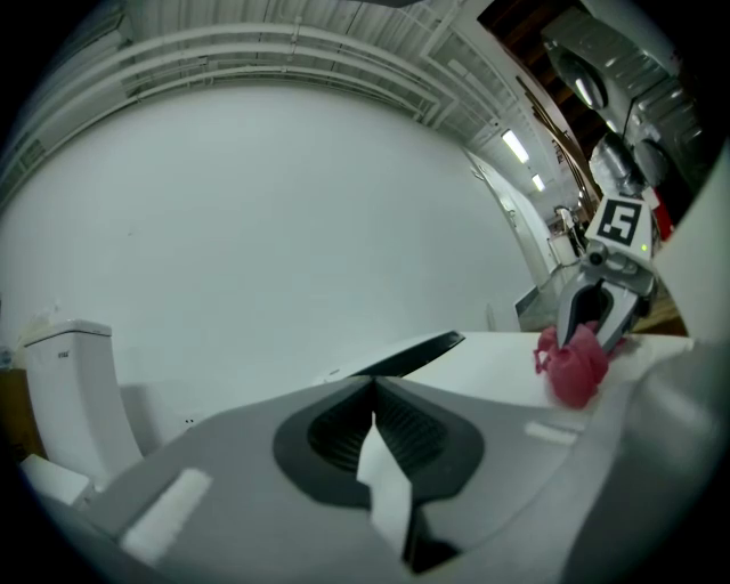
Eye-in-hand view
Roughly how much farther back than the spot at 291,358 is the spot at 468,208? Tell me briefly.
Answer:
70.4 centimeters, approximately.
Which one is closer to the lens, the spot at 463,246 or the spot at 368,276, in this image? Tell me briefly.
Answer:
It's the spot at 368,276.
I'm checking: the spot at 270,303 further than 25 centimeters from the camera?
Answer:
Yes.
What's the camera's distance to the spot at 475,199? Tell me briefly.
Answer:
Roughly 125.5 centimeters from the viewpoint.
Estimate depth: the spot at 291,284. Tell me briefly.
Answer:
Roughly 46.4 centimeters.
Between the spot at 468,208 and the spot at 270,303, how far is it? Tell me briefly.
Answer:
approx 138.6 centimeters
